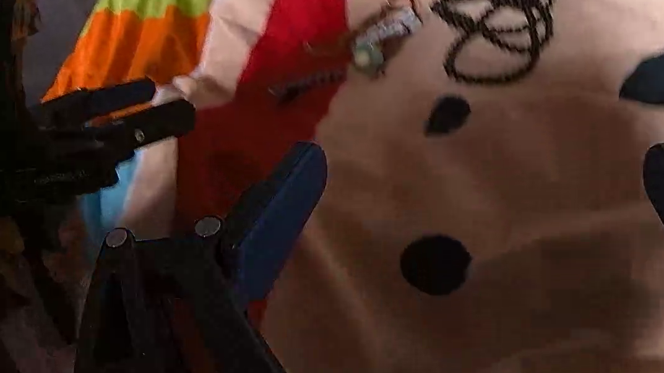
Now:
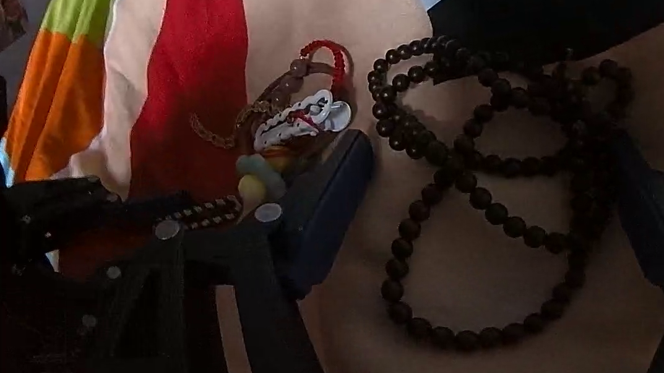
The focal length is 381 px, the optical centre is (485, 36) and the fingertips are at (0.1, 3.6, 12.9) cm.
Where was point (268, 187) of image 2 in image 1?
[372, 60]
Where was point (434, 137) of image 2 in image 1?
[468, 18]
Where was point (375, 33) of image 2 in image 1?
out of view
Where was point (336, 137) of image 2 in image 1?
[414, 33]
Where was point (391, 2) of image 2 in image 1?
out of view
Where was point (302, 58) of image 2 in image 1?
[388, 3]
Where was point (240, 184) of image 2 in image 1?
[356, 58]
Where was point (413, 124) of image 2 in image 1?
[457, 15]
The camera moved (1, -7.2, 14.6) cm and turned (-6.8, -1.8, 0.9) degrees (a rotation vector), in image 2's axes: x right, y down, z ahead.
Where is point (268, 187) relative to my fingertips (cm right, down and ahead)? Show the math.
Match in image 1: (372, 60)
Lens distortion: too large to triangulate
Depth ~ 11.8 cm
Right of the camera ~ -8.1 cm
Down from the camera ~ 5.7 cm
Offset = (right, down, depth) - fingertips = (-8.1, 5.7, 11.8) - (0.1, 3.6, 12.9) = (-8.2, 2.1, -1.1) cm
Between the fingers? no
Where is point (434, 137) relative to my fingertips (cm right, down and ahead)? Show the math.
Match in image 1: (468, 18)
Lens distortion: small
Without the rotation = (468, 18) rotated by (6.8, 1.8, -0.9) degrees = (479, -28)
Parallax in y = -28 - 137 = -165 px
Pixels from centre = -28 - 36 = -64 px
Depth = (focal length * move down - pixels from centre * move ahead) / parallax = (381 * (-7.2) - (-64) * 14.6) / (-165) = (-2743.2 - (-934.4)) / (-165) = -1808.8 / (-165) = 11.0 cm
Right of the camera = (x - centre x) * depth / focal length = (434 - 485) * 11.0 / 381 = -1.5 cm
Down from the camera = (y - centre y) * depth / focal length = (137 - 36) * 11.0 / 381 = 2.9 cm
Offset = (right, down, depth) - fingertips = (-1.5, 2.9, 11.0) - (0.1, 3.6, 12.9) = (-1.6, -0.7, -1.9) cm
Between the fingers? maybe
